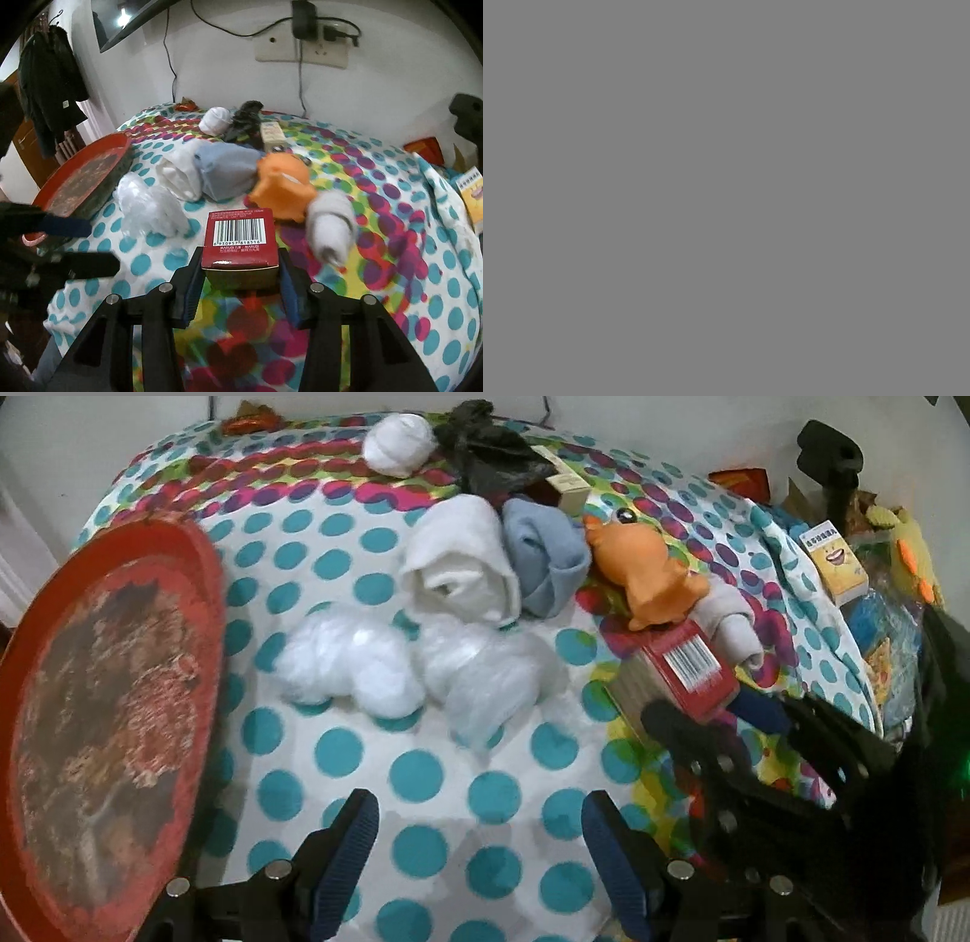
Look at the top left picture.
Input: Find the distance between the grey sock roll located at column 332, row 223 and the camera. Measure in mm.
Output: 108 millimeters.
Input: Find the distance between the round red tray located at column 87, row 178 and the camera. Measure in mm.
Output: 293 millimeters.
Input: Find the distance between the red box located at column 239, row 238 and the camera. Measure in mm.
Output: 107 millimeters.
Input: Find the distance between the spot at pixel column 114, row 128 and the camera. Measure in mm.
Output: 860 millimeters.
